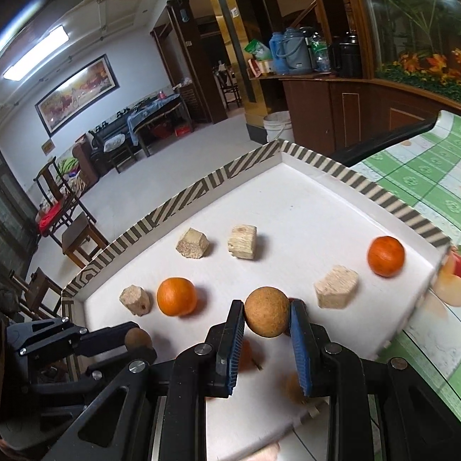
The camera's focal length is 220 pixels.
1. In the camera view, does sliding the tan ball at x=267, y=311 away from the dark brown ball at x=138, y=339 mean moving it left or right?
Right.
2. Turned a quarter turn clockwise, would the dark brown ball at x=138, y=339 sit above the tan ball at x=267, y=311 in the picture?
Yes.
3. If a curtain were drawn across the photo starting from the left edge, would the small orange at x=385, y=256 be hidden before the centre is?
No.
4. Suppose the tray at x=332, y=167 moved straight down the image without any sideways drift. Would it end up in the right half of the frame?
Yes.
